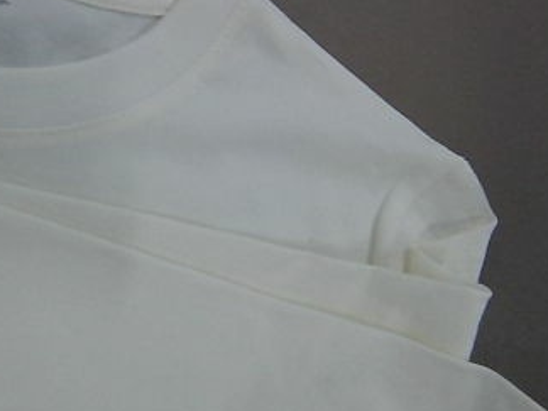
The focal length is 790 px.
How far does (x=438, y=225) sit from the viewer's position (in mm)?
339

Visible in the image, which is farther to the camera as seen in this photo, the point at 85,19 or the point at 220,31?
the point at 220,31

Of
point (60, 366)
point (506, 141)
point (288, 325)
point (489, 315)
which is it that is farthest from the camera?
point (506, 141)

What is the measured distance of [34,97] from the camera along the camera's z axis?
25.4 centimetres

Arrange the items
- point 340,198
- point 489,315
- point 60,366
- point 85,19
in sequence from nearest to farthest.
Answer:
point 60,366 → point 85,19 → point 340,198 → point 489,315

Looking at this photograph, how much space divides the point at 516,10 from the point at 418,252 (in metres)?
0.143

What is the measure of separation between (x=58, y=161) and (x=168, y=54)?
5.9 centimetres

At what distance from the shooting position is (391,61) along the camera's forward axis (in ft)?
1.118

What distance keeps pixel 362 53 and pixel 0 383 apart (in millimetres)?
196

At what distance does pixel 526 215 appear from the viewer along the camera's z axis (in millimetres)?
369

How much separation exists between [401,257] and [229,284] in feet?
0.267

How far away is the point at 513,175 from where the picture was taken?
369mm

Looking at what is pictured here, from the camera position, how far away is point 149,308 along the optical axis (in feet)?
0.858

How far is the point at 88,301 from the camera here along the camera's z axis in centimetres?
25.0

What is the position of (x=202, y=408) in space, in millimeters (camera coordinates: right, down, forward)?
(-24, 67, 264)

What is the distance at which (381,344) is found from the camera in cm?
31.2

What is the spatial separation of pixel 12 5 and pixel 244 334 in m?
0.138

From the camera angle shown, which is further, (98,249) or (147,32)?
(147,32)

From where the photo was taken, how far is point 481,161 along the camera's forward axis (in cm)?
35.9

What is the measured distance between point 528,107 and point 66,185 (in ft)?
0.760

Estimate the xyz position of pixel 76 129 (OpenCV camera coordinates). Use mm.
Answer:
(-66, -26, 260)

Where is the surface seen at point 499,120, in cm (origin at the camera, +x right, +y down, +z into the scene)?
(10.4, -3.9, 37.0)

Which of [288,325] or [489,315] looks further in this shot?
[489,315]
